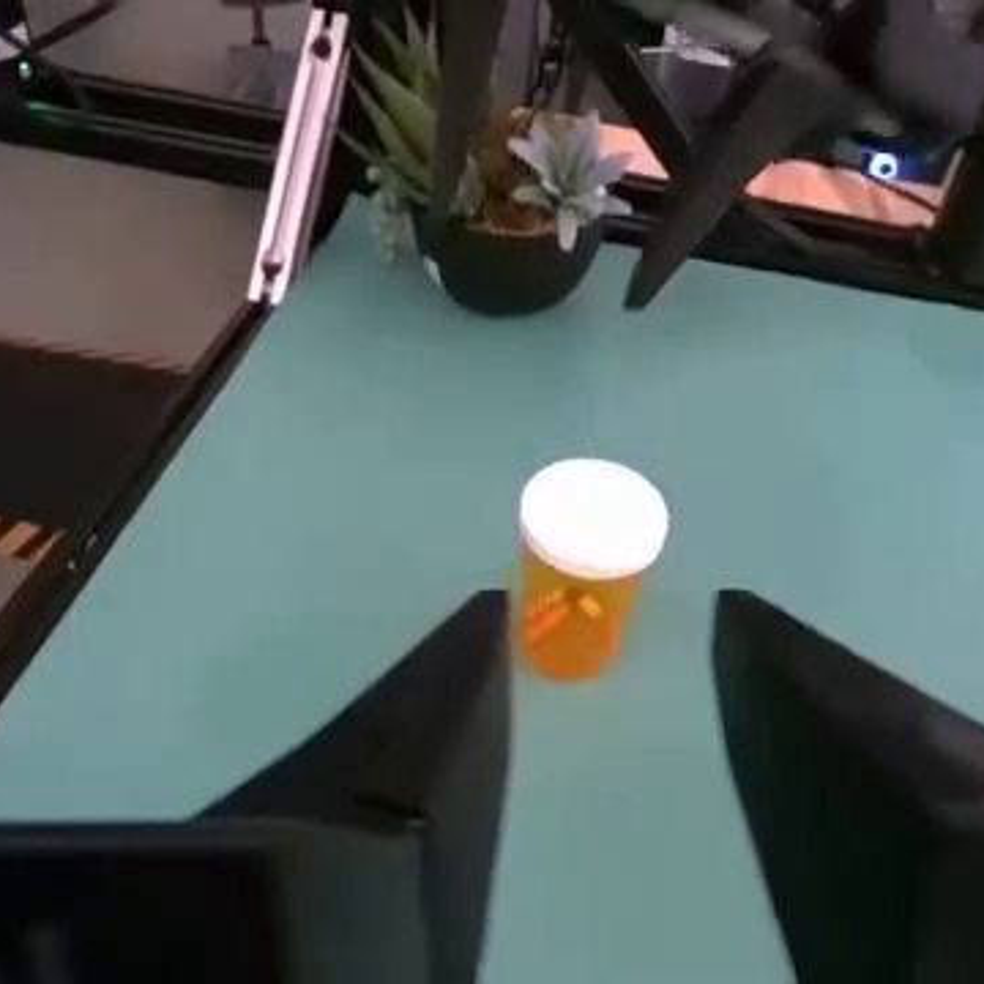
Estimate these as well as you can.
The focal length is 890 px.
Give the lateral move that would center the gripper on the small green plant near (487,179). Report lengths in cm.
3.9 centimeters left
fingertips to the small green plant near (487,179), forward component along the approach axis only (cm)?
32.4 centimeters
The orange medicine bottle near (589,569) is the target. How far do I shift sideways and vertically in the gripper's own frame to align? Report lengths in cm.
0.1 centimeters right, 5.8 centimeters down
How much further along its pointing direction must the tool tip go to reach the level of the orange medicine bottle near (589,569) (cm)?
14.2 centimeters
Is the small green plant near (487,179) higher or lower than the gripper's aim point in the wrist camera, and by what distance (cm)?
4.7 centimeters up
